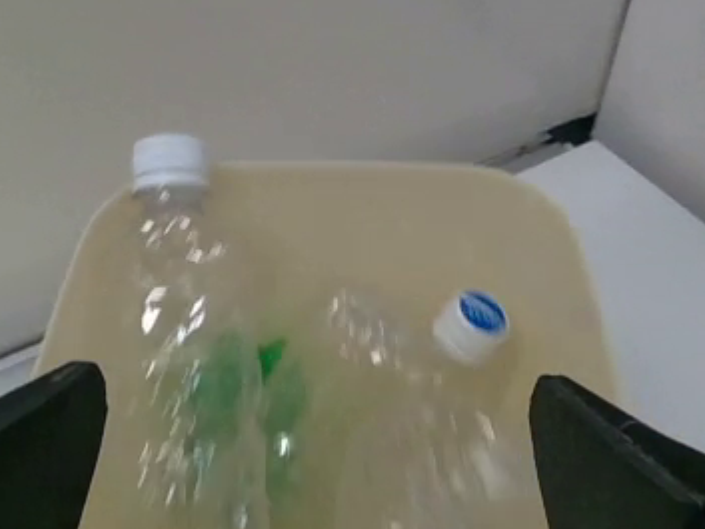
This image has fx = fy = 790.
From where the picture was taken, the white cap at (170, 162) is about 13.4in away.
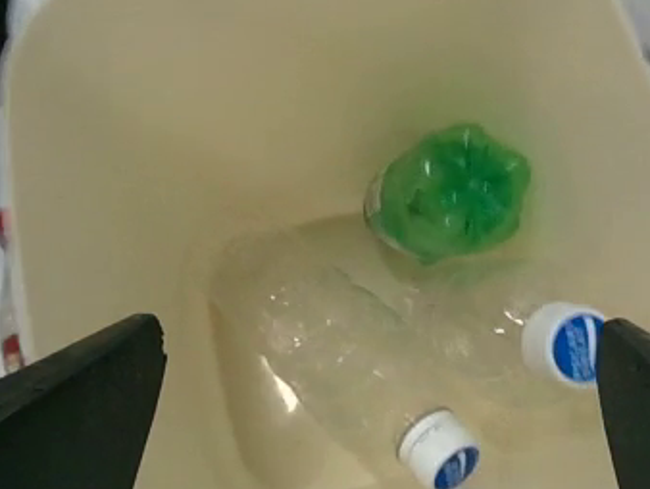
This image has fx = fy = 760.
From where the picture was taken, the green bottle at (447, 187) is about 13.8in away.
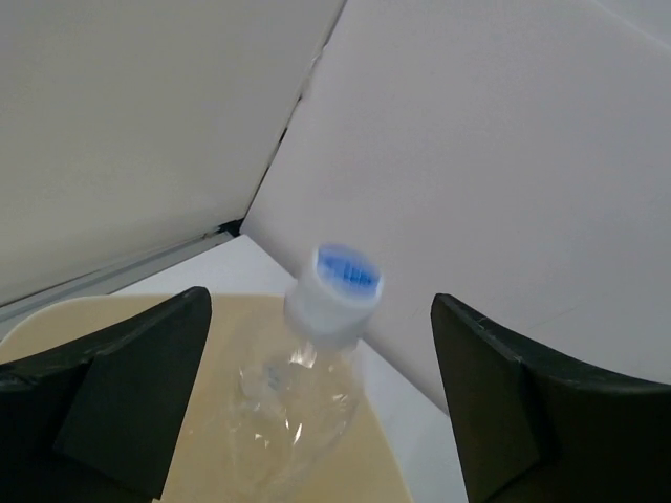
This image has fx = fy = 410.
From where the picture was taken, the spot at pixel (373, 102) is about 23.5in away.
